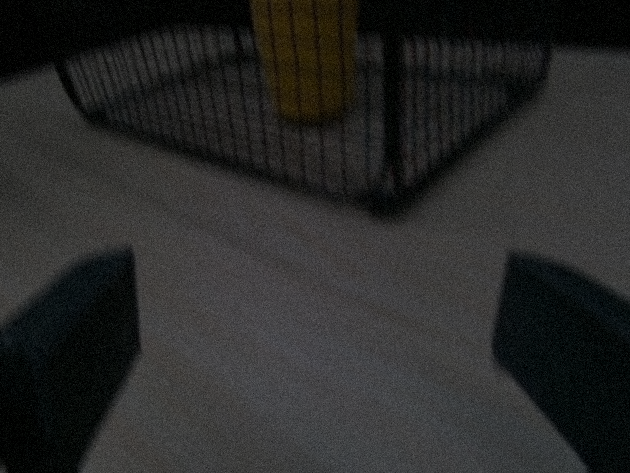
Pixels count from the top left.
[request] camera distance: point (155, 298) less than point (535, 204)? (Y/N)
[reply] Y
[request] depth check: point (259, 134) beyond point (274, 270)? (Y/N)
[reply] Y
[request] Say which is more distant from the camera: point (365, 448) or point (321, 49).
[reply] point (321, 49)
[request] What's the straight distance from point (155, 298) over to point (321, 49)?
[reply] 203 mm
